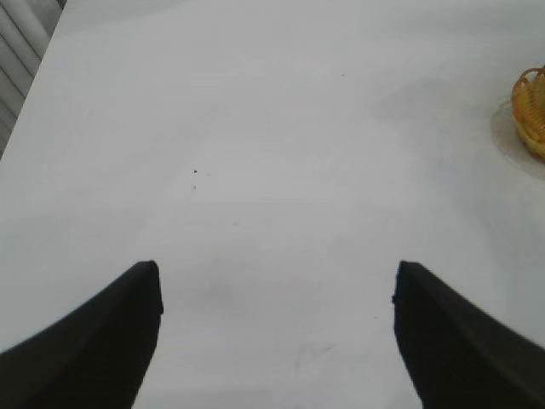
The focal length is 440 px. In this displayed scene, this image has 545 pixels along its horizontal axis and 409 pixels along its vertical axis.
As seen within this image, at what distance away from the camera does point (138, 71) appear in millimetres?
532

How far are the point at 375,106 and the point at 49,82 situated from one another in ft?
1.252

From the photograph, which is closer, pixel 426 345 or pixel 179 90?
pixel 426 345

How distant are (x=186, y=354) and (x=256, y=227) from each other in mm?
124

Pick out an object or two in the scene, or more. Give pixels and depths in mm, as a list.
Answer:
- bare white table [255,170]: 441 mm

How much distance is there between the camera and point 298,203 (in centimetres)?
41.8

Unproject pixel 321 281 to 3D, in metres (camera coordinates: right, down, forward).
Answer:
(0.037, 0.075, 0.373)

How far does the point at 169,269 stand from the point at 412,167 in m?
0.253

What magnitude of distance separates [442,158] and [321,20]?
257mm

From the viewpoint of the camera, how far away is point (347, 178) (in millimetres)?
434

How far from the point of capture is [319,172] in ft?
1.440

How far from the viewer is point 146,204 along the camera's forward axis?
422 millimetres

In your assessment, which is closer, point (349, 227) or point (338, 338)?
point (338, 338)

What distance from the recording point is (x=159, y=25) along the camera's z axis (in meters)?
0.582

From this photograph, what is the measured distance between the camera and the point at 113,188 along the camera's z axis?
43.3 centimetres

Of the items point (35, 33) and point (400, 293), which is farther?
point (35, 33)

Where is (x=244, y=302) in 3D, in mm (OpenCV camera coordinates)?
(-28, 91, 364)

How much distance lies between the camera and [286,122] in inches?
18.84
